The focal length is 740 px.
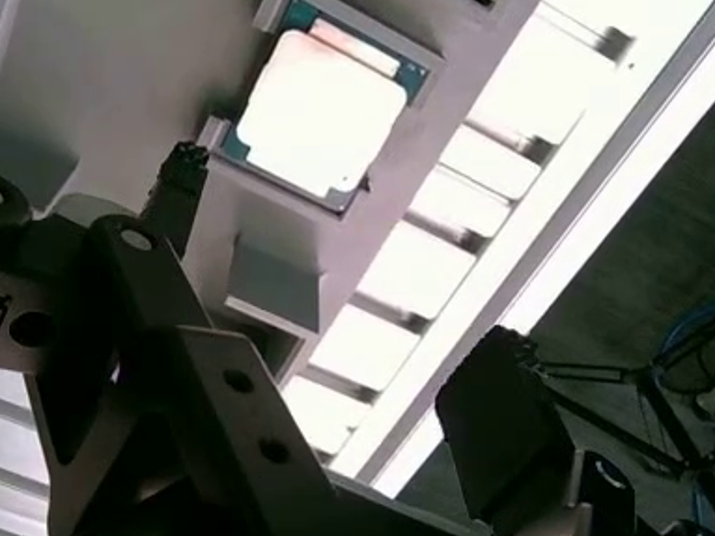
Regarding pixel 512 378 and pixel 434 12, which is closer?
pixel 512 378

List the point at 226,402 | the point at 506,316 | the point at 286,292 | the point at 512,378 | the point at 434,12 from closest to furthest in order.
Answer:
1. the point at 226,402
2. the point at 512,378
3. the point at 434,12
4. the point at 286,292
5. the point at 506,316

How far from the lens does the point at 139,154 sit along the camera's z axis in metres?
0.250

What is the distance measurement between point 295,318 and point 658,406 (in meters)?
1.042

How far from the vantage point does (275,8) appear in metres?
0.219

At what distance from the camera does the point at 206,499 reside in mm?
75

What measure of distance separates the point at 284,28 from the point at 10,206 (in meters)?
0.139

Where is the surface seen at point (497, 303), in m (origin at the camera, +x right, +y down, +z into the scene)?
(0.054, 0.014, 0.295)

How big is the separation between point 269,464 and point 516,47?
0.666 feet

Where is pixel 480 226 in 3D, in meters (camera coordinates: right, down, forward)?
(0.044, -0.015, 0.279)

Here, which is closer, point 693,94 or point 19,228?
point 19,228

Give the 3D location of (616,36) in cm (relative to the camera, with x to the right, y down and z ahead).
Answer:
(8.2, -7.4, 25.0)

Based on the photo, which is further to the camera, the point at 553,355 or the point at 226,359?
the point at 553,355

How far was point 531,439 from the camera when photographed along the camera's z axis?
12.8 cm

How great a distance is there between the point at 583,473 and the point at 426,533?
39mm

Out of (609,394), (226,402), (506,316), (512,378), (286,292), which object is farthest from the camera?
(609,394)

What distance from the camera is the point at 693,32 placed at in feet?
0.821

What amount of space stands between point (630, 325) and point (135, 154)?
4.007 feet

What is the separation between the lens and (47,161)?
245mm

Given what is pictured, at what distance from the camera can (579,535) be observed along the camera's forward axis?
9.7cm

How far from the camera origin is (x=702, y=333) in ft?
3.920

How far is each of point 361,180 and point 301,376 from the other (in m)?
0.099

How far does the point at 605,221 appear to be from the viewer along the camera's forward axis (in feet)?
0.918
